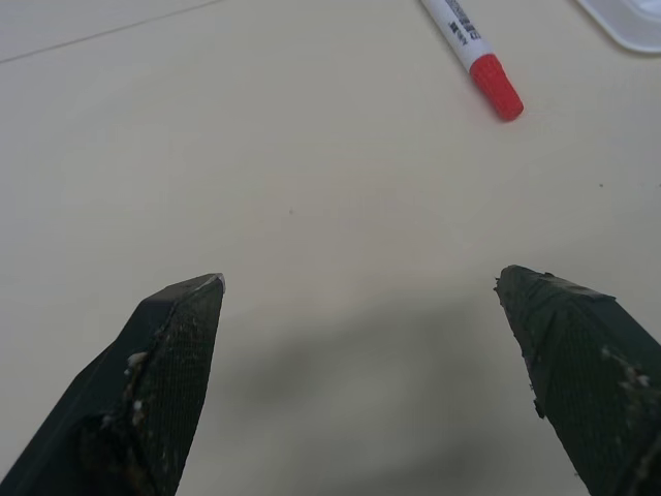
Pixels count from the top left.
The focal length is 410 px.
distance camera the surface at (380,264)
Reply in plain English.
I'd estimate 15.4 cm.
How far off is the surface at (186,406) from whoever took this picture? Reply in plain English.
7.6 cm from the camera.
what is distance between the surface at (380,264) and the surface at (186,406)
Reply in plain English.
It comes to 9.4 cm.
